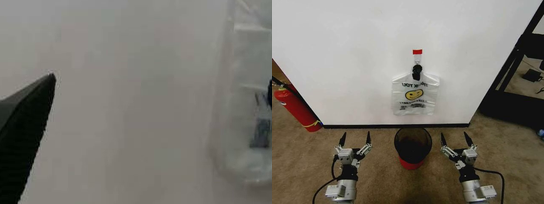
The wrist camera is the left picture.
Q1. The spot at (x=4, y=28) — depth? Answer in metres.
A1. approximately 0.488 m

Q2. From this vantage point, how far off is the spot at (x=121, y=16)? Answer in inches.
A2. approximately 18.6 in

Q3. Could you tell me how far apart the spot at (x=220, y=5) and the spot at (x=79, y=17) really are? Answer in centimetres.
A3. approximately 24.7 cm

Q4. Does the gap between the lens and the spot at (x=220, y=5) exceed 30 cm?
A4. yes

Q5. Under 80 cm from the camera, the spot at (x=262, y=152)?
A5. yes

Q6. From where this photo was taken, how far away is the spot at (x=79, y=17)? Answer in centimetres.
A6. approximately 47.6 cm

